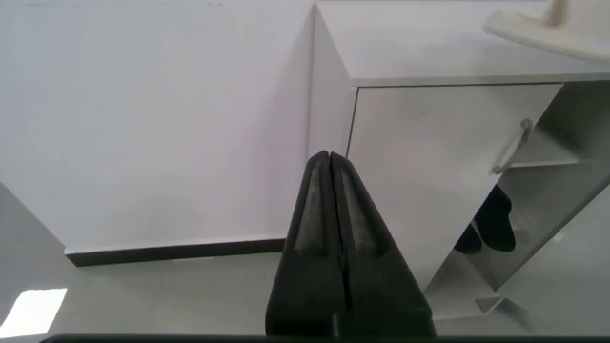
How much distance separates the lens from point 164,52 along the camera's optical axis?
1.743ft

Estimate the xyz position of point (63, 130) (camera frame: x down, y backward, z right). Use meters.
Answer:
(-0.093, -0.614, -0.481)

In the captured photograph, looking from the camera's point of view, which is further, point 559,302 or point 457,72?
point 559,302

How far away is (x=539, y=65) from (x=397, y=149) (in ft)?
0.662

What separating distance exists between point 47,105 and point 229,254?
629 mm

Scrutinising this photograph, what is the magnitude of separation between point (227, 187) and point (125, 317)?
489 millimetres

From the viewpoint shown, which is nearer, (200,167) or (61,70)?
(61,70)

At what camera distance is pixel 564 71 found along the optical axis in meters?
0.375

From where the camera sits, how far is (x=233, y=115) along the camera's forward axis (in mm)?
641

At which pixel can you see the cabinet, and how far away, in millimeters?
[429, 181], 496 millimeters

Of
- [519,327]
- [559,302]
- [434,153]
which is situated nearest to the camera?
[434,153]

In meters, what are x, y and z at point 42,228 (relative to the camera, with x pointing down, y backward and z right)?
(0.171, -1.012, -0.863)

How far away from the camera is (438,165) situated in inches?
18.48

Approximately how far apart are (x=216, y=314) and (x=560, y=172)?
3.107 feet

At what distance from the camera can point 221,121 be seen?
647 mm

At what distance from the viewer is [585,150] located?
62.9cm

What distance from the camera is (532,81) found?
374 mm

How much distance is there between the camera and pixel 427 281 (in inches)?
29.48
